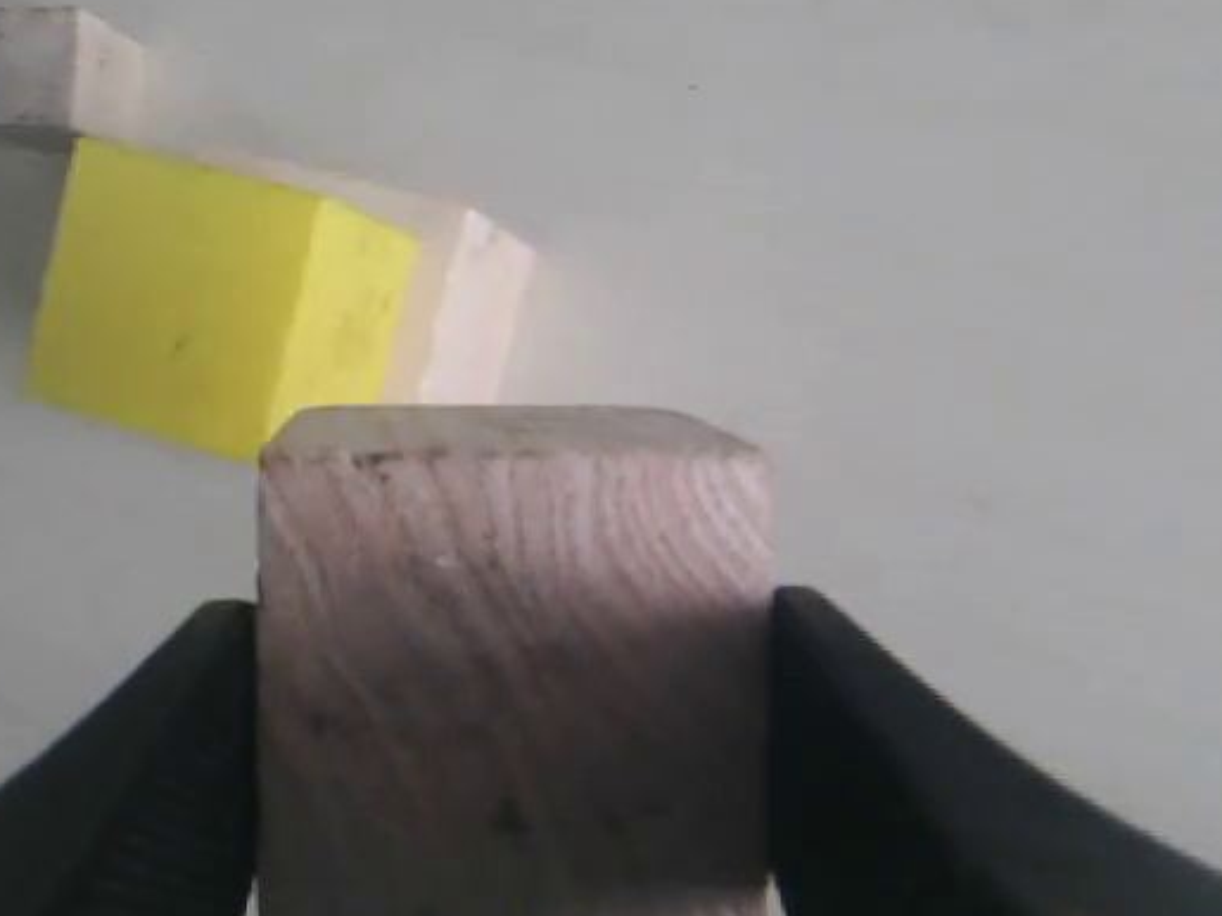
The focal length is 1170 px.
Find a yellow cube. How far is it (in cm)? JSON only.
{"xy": [217, 302], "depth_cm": 24.4}
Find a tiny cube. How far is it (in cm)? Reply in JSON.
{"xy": [58, 77], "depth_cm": 37.0}
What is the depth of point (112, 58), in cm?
38.7
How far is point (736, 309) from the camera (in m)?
0.357
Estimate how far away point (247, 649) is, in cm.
10.9
